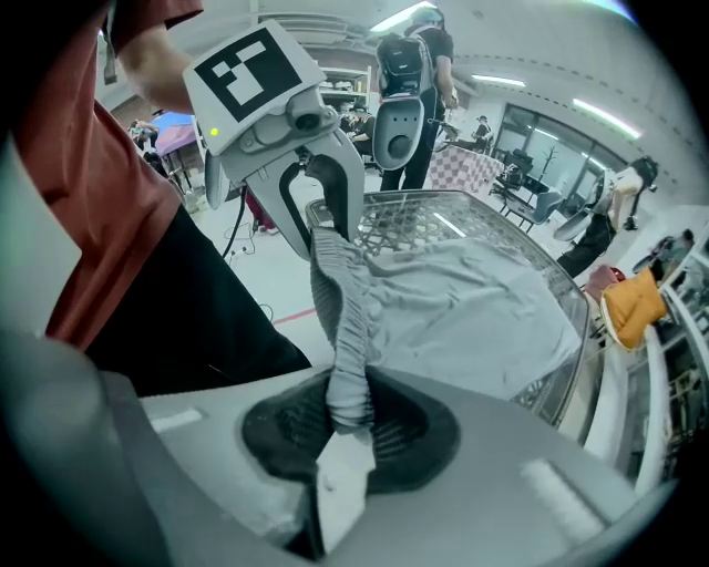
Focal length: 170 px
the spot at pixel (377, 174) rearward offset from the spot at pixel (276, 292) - 69.9 in.
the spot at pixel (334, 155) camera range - 4.8 in.
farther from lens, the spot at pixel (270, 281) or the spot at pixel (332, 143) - The spot at pixel (270, 281).
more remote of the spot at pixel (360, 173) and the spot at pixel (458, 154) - The spot at pixel (458, 154).
